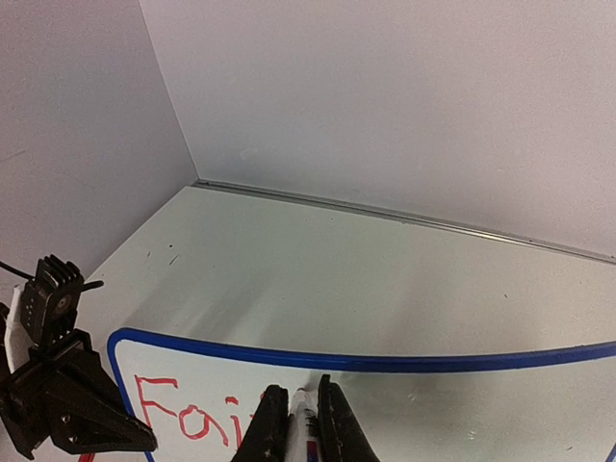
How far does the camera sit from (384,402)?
0.128 meters

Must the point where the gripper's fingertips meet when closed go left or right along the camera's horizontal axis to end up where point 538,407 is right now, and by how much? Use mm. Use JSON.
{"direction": "right", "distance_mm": 110}

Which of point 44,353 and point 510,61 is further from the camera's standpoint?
point 510,61

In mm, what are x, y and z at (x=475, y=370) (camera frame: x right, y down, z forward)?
(70, 55, 112)

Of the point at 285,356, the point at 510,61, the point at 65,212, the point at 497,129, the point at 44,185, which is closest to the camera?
the point at 285,356

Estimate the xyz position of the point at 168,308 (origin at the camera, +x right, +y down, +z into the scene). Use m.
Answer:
(-0.189, 0.109, 0.441)

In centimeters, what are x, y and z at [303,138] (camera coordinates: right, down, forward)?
(0.5, -15.5, 53.3)

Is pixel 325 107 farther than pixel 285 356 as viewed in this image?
Yes

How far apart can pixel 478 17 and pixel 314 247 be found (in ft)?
1.248

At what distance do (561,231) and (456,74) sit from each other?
28.0 cm

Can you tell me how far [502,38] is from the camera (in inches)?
11.27

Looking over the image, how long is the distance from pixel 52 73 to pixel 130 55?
16.2 centimetres

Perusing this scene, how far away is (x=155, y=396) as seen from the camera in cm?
16.4

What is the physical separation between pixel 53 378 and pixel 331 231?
0.414 m

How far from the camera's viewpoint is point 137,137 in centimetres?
57.9

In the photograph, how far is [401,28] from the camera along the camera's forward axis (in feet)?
1.121

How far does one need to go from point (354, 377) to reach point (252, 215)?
469 millimetres

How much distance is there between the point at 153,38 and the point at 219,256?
1.469 feet

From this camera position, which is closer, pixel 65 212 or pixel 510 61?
pixel 510 61

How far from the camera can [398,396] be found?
0.414 feet

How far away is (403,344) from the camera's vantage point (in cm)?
33.9

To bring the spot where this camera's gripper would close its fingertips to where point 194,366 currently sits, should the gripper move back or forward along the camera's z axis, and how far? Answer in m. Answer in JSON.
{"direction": "forward", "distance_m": 0.059}

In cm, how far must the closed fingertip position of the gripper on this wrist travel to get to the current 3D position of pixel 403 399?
5.7

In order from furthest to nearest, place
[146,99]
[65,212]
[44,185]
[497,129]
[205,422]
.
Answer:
[146,99], [65,212], [44,185], [497,129], [205,422]

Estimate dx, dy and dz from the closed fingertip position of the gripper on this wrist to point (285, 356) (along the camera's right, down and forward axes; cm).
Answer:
(-0.9, 0.1, 4.0)

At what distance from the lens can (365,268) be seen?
43.7 cm

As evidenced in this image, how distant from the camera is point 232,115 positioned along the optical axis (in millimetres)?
576
